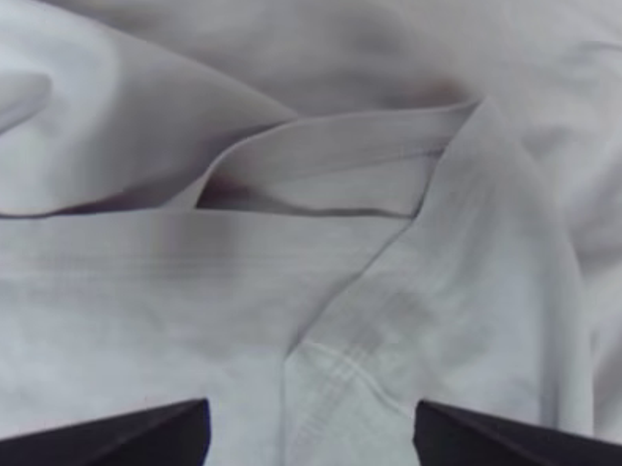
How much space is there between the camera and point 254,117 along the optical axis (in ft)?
0.617

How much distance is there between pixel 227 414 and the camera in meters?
0.155

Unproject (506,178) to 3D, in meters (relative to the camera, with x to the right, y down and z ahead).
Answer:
(0.075, -0.022, 0.202)

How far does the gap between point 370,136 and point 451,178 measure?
0.111 feet

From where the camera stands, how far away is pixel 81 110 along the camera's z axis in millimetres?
171

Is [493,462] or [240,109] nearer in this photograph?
[493,462]

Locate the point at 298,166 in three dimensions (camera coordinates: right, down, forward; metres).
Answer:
(-0.004, -0.023, 0.187)

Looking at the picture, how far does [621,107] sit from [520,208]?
0.119m

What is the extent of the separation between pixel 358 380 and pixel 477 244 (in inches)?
2.61

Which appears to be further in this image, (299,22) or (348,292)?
(299,22)

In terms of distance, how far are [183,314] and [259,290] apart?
0.025 metres

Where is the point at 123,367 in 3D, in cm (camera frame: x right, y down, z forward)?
(-5.5, 3.9, 14.9)

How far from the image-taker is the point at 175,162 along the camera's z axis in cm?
17.5

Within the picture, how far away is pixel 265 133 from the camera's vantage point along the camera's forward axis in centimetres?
18.8

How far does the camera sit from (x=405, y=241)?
0.189 m

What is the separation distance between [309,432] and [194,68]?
0.429 ft

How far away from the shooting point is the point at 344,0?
0.217 meters

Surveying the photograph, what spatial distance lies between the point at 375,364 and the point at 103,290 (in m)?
0.089

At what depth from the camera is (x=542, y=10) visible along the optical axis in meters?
0.259

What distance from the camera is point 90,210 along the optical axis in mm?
162

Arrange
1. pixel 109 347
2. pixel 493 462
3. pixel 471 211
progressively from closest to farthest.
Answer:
1. pixel 493 462
2. pixel 109 347
3. pixel 471 211

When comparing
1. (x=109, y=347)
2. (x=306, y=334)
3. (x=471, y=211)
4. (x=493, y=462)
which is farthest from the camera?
(x=471, y=211)
